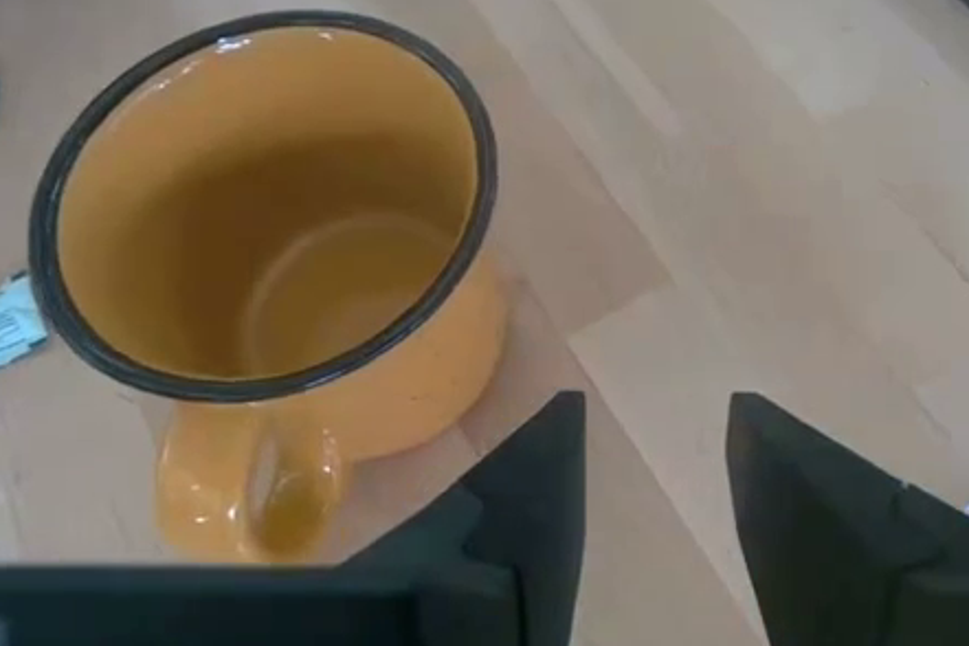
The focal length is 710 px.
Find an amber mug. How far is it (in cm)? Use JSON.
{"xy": [262, 273], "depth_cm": 25.4}
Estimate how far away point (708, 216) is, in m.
0.278
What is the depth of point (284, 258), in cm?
25.8
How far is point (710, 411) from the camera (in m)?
0.245
